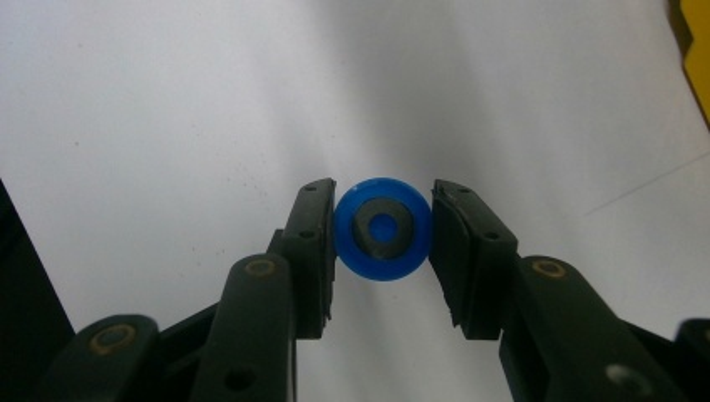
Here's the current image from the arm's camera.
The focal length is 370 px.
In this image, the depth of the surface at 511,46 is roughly sixteen centimetres.
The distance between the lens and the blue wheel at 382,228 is ten centimetres.
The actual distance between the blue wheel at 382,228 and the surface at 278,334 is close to five centimetres.
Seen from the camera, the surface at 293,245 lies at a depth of eight centimetres.
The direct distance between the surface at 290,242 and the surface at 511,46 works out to fourteen centimetres.
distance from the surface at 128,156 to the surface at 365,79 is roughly ten centimetres
